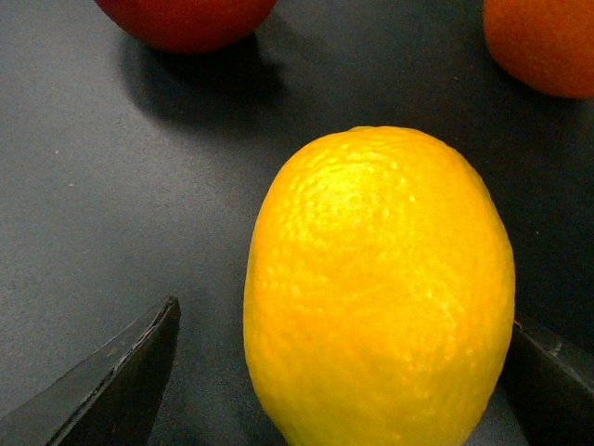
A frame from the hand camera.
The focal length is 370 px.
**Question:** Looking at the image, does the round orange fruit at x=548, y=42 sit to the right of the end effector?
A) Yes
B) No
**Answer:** A

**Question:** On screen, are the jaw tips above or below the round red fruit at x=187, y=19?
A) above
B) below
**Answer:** B

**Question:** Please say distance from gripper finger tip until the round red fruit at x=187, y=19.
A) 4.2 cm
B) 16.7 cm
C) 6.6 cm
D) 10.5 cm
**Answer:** D

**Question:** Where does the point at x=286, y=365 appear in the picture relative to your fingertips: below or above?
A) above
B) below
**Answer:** B

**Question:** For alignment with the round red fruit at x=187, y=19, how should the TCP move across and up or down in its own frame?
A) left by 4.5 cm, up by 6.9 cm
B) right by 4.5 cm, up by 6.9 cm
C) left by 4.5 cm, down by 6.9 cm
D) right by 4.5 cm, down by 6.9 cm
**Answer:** A

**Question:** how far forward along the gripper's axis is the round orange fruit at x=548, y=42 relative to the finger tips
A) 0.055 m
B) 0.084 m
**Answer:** B

